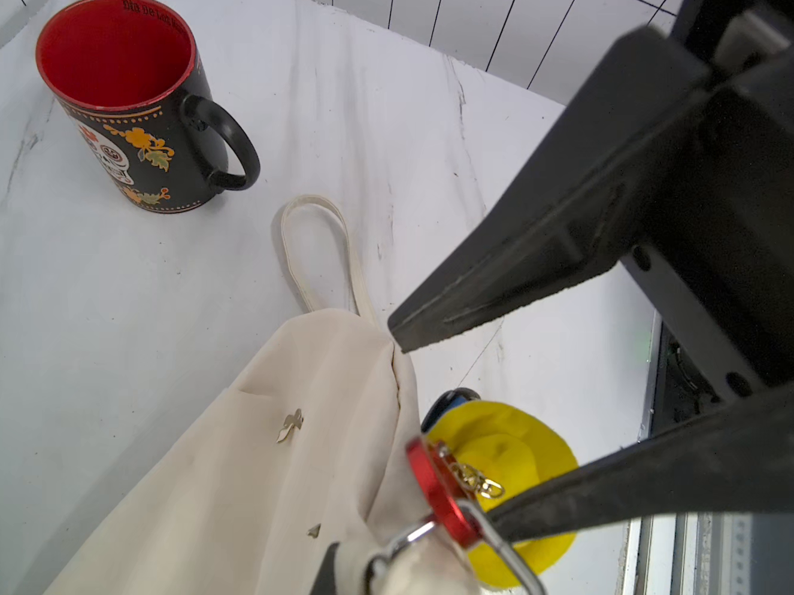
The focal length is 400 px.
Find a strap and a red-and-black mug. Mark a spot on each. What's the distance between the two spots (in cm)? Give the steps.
Strap: pixel (318, 200), depth ≈ 37.6 cm
Red-and-black mug: pixel (118, 61), depth ≈ 31.0 cm
Gap in the image plane ≈ 16.7 cm
Depth gap = 37.6 - 31.0 = 6.6 cm
Straight-line distance = √(gap in the image plane² + depth gap²) = √(16.7² + 6.6²) = 18.0 cm
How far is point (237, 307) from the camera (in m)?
0.337
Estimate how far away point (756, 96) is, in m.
0.057
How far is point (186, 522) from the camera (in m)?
0.255
